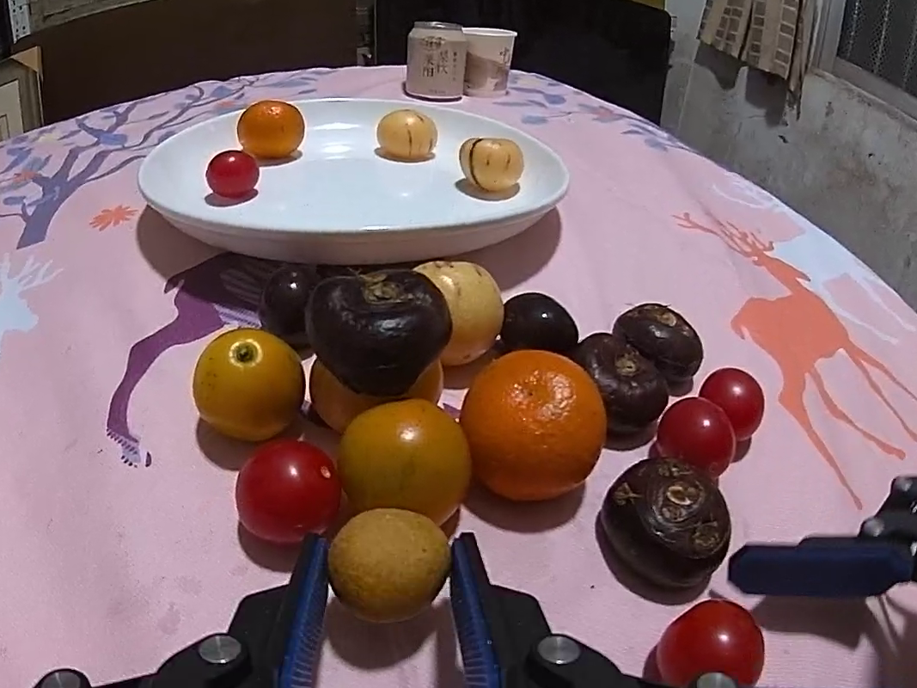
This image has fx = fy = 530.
How much jaw opening does the red tomato near (287, 484) require?

It's about 0.03 metres across.

If you stretched a string from the paper cup near (487, 46) straight to the white plate near (344, 205), how long would it be?

That's roughly 0.38 metres.

